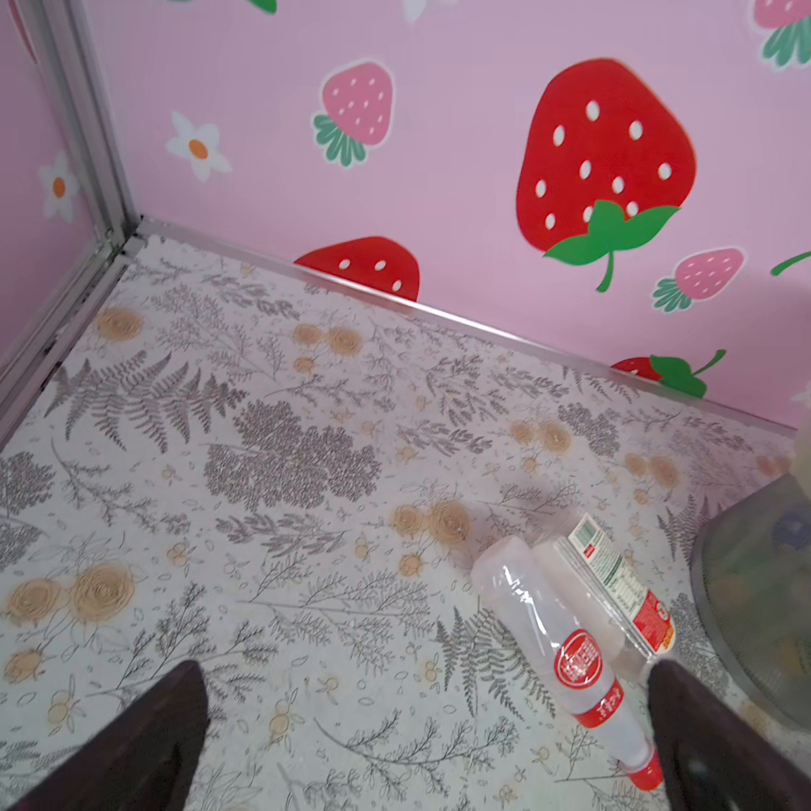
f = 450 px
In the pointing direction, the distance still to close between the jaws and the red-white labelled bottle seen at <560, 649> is 7.1 in.
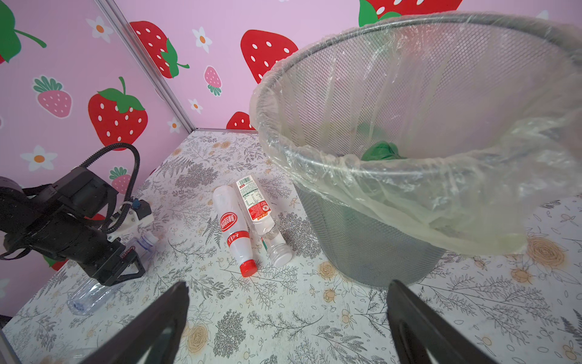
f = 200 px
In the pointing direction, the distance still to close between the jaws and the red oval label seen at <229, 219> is 11.3 in.
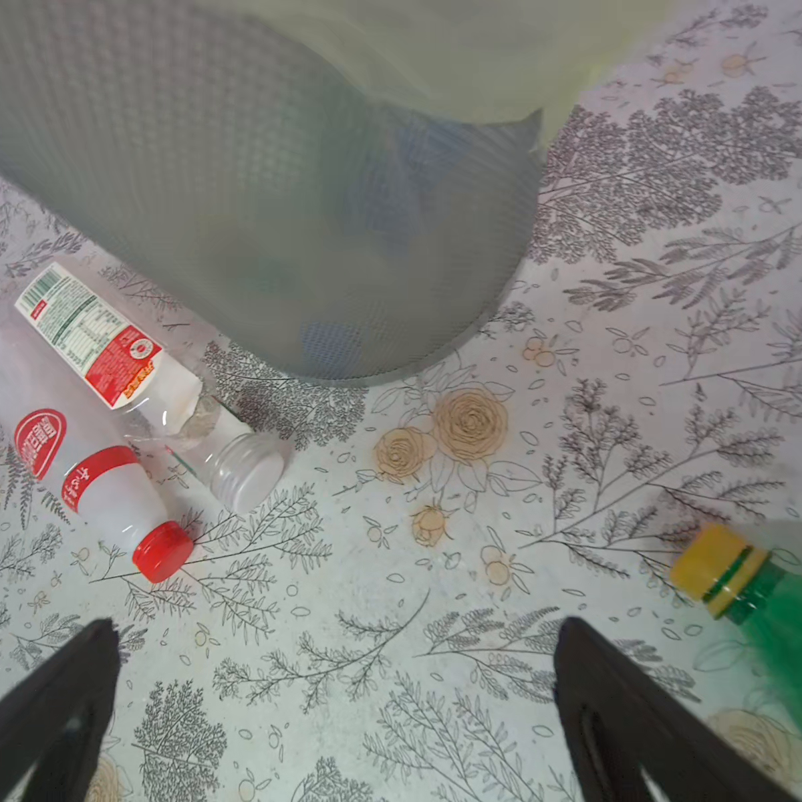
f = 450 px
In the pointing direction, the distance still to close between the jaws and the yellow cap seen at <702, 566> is 2.5 in.
